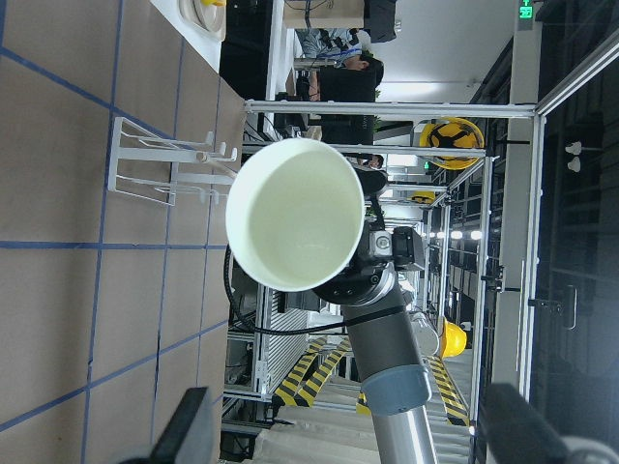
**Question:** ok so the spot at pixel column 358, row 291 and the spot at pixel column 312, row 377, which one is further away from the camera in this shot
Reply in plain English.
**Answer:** Probably the spot at pixel column 312, row 377.

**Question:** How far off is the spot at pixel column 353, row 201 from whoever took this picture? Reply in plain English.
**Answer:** The camera is 31 centimeters from the spot at pixel column 353, row 201.

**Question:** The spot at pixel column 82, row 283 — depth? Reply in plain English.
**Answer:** Around 73 centimeters.

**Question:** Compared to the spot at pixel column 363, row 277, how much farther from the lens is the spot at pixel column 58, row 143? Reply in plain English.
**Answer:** Estimated 26 centimeters.

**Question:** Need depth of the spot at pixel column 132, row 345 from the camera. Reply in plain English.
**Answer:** The camera is 89 centimeters from the spot at pixel column 132, row 345.

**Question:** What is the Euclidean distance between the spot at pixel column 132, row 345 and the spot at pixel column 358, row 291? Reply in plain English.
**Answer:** Around 66 centimeters, point to point.

